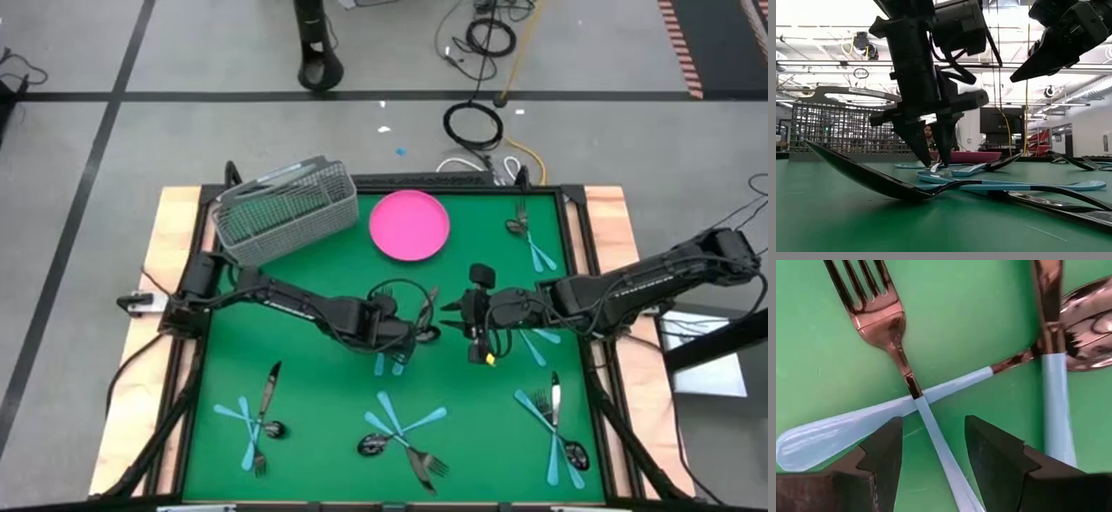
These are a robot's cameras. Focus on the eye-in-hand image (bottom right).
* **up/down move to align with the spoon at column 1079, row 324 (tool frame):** up 0.048 m
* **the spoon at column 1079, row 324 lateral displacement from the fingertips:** right 0.067 m
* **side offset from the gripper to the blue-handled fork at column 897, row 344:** left 0.017 m
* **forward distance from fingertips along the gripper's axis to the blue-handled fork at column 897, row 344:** 0.012 m
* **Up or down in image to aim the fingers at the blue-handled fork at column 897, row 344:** up
